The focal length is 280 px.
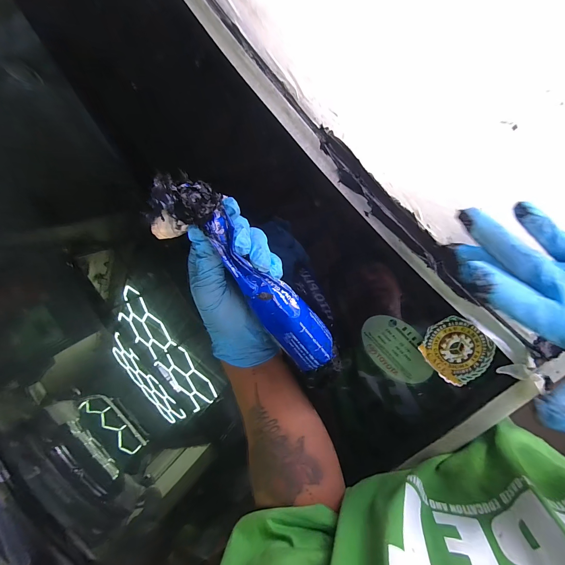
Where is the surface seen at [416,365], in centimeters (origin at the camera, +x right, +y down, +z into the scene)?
(14.3, 8.9, 30.1)

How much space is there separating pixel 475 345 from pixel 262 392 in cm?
22.0

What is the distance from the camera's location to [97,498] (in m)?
1.217

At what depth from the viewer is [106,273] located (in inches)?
53.26

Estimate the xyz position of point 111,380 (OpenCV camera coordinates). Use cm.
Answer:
(-83.0, 47.6, 137.3)

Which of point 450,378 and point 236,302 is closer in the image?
point 236,302

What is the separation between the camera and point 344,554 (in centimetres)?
21.0

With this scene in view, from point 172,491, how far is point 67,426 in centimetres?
57.8

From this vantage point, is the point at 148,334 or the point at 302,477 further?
the point at 148,334

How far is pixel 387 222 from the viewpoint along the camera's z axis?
28.0cm

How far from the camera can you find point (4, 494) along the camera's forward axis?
1.806 feet

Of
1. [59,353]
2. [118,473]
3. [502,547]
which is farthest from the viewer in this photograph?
[118,473]

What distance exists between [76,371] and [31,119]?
3.287 feet

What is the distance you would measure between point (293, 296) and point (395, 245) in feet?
0.418

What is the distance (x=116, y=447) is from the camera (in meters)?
1.305

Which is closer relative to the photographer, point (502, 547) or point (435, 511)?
point (502, 547)

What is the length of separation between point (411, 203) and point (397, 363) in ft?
0.547

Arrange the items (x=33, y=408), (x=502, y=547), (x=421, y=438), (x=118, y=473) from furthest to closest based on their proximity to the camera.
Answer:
1. (x=118, y=473)
2. (x=33, y=408)
3. (x=421, y=438)
4. (x=502, y=547)

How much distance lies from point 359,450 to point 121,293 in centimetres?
139.9

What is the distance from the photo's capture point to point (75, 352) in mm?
1137

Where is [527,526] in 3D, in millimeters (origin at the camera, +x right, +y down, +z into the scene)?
(183, 182, 211)

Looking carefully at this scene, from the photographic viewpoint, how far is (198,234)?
8.38 inches

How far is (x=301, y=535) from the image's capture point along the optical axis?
9.72 inches
